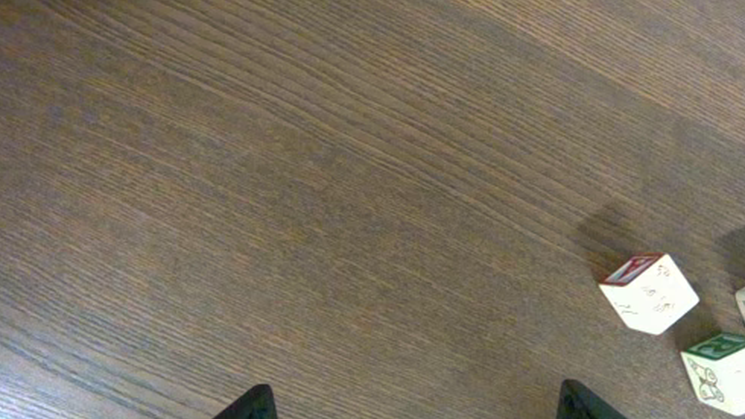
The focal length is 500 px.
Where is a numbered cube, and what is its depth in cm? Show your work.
Position in the image: (648, 289)
Endpoints: (628, 262), (670, 323)
Apparent size = √((670 - 628)² + (323 - 262)²) = 74 px
Real size ≈ 3.7 cm
Distance from the camera = focal length · real size / apparent size = 500 · 3.7 / 74 = 25.0 cm
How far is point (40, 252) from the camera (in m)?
0.245
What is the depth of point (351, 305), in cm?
26.1
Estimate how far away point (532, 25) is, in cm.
28.2
